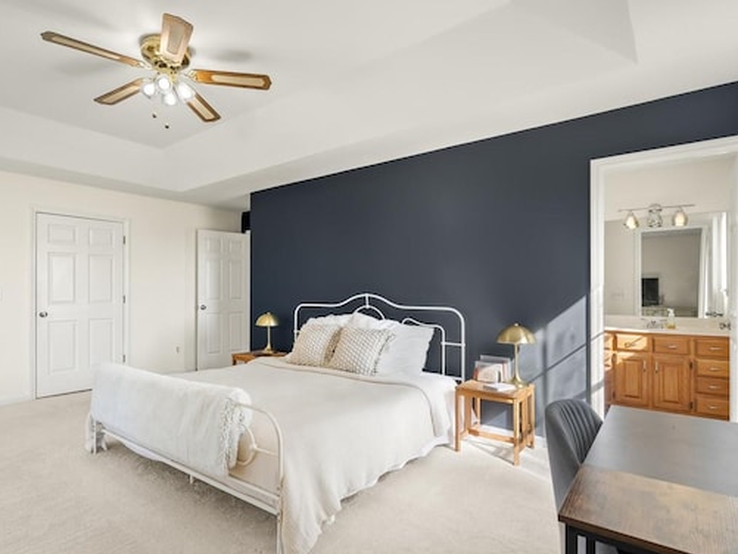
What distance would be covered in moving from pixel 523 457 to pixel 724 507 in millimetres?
2425

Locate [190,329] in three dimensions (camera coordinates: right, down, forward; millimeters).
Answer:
(-2586, 762, 6195)

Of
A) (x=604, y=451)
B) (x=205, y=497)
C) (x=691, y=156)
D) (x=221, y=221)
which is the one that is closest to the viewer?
(x=604, y=451)

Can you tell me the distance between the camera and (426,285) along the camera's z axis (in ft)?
13.4

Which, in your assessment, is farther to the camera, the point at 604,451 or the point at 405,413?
the point at 405,413

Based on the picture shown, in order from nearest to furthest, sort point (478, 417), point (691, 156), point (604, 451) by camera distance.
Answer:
point (604, 451) → point (691, 156) → point (478, 417)

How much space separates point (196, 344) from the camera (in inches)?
245

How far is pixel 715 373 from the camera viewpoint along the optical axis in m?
4.01

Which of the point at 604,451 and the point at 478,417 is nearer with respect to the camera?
the point at 604,451

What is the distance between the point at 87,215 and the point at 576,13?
527 cm

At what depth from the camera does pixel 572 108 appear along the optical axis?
3196 millimetres

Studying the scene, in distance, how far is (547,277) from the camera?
3.45 m

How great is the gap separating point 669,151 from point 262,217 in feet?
13.4

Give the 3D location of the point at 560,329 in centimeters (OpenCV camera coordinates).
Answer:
(144, 40, 337)

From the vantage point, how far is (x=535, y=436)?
343 centimetres

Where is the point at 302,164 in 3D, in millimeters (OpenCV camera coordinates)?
(-651, -1088, 4259)

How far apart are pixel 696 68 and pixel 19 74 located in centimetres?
466

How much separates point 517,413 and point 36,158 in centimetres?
495

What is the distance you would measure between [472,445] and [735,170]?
2.72 meters

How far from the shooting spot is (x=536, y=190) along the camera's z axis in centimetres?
354

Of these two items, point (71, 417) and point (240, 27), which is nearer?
point (240, 27)

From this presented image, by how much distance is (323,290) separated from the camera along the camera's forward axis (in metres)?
4.83

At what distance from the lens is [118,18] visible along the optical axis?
8.70 feet
